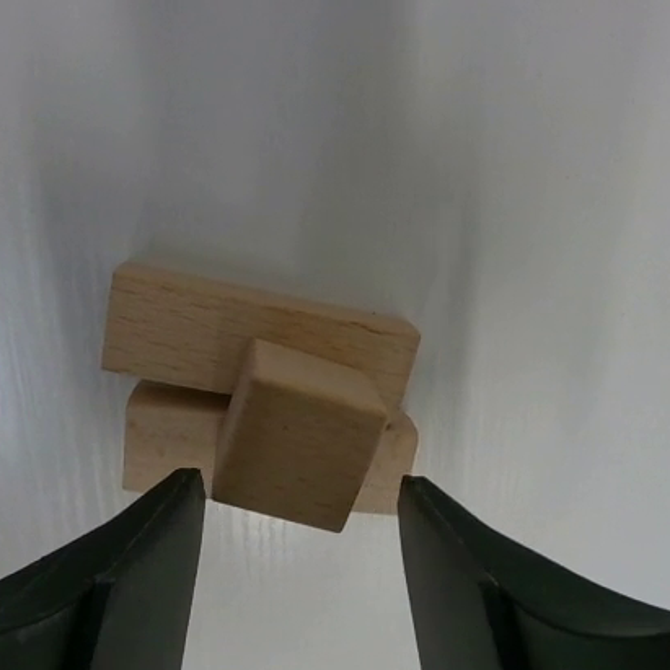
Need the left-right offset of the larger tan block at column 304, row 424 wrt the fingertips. Right 2 millimetres.
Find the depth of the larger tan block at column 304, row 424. 131 millimetres.
